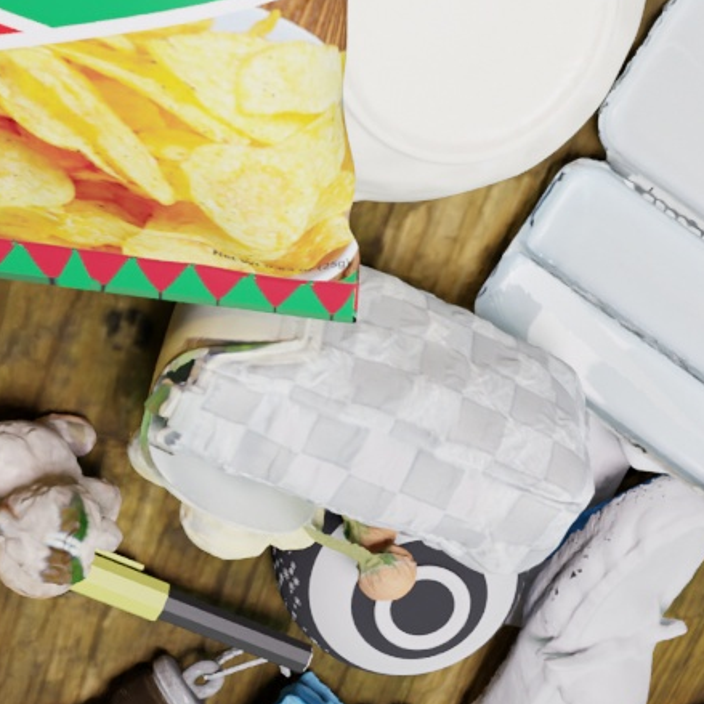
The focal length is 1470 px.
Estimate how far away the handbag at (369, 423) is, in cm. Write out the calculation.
Opposite edges: (169, 329), (595, 490)
True size across the line of sight: about 17.9 cm
Size in pixels = sqrt((595 - 169)^2 + (490 - 329)^2) = 455 px
Distance = focal length * true size / size in pixels = 1470 * 17.9 / 455 = 57.8 cm
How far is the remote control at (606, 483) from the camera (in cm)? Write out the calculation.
Opposite edges: (608, 426), (519, 626)
True size across the line of sight: about 11.0 cm
Size in pixels = sqrt((608 - 519)^2 + (626 - 426)^2) = 219 px
Distance = focal length * true size / size in pixels = 1470 * 11.0 / 219 = 73.8 cm
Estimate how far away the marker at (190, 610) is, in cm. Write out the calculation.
Opposite edges: (89, 572), (312, 659)
True size across the line of sight: about 10.8 cm
Size in pixels = sqrt((312 - 89)^2 + (659 - 572)^2) = 239 px
Distance = focal length * true size / size in pixels = 1470 * 10.8 / 239 = 66.4 cm
